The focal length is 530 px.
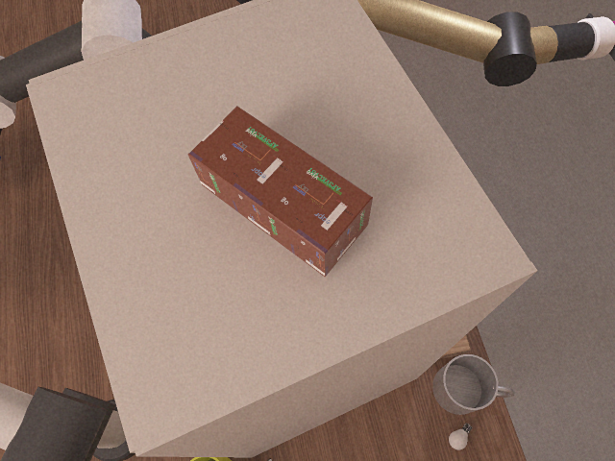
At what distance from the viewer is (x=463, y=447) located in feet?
2.81

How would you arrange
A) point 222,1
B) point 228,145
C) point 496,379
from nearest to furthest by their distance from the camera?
point 228,145 < point 496,379 < point 222,1

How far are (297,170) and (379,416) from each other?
650 millimetres

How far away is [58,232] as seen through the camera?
3.481 feet

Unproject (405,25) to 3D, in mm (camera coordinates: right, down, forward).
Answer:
(146, -308, 790)

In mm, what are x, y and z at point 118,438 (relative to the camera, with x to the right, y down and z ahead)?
(-300, 331, 837)

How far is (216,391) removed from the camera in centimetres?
36.5

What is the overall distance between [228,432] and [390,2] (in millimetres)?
639

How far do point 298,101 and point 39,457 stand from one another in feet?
1.37

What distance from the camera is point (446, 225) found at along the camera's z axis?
408mm

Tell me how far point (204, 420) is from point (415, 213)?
217 mm

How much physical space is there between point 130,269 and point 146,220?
0.04 meters

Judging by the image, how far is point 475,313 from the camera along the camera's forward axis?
458 mm

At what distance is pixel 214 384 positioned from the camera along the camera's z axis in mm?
367

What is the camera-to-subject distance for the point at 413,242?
40.3 cm

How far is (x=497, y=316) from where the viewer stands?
1.76 m

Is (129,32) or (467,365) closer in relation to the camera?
(129,32)

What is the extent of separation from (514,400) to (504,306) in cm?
30.3

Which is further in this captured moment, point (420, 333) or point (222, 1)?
point (222, 1)

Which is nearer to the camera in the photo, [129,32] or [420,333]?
[420,333]

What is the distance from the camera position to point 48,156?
44.6 centimetres

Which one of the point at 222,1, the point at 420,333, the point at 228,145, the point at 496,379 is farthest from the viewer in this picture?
the point at 222,1

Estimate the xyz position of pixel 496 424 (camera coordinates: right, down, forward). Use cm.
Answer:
(31.9, 32.7, 89.0)
